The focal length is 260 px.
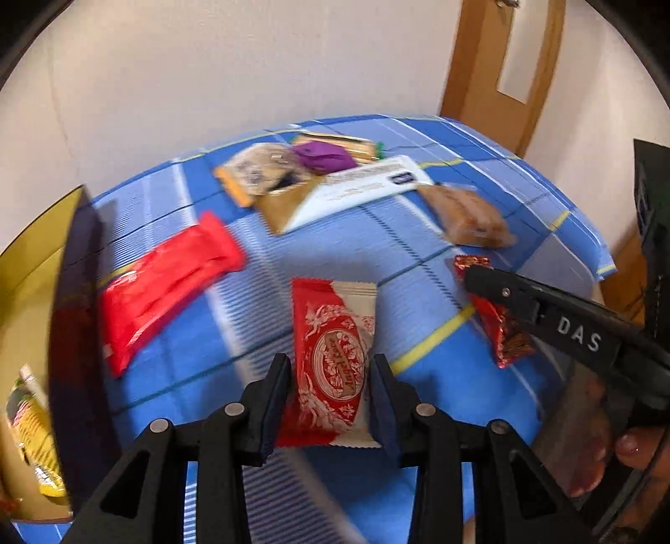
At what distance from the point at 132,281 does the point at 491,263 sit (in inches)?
10.30

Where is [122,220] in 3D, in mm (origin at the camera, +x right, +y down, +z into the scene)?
(-204, -69, 183)

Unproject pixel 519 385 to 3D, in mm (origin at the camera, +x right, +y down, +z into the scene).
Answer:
(117, 59, 117)

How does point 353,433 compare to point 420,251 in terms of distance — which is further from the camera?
point 420,251

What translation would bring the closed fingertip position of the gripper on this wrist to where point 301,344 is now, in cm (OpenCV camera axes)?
(-1.3, -1.0, -1.7)

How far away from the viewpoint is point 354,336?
118 mm

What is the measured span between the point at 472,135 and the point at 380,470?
0.562 m

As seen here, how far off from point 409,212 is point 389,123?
0.827 feet

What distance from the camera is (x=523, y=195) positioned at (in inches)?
10.14

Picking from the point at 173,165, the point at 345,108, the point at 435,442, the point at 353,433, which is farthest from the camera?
the point at 345,108

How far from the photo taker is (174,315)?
131mm

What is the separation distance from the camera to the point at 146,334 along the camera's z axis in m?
0.116

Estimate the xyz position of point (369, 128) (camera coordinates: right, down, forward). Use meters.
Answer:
(0.059, -0.239, 0.319)

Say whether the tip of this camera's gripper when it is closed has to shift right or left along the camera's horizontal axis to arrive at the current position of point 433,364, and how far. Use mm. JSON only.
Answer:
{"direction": "right", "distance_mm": 56}

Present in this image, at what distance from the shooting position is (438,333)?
137mm

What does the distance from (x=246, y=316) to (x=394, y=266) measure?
0.098 m

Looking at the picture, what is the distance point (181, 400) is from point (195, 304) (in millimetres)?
59

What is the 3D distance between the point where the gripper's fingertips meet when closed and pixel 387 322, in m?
0.038

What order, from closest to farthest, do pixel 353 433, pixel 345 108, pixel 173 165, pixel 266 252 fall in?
pixel 353 433, pixel 266 252, pixel 173 165, pixel 345 108

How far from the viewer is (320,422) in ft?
0.332

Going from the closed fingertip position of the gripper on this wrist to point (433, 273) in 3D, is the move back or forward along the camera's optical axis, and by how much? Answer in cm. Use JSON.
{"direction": "forward", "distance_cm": 3.3}

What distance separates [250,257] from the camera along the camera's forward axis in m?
0.162

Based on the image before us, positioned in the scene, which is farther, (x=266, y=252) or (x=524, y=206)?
(x=524, y=206)

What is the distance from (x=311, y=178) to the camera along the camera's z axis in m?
0.189

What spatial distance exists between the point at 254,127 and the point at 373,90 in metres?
0.243

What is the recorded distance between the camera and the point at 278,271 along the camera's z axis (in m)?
0.156

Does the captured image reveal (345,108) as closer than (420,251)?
No
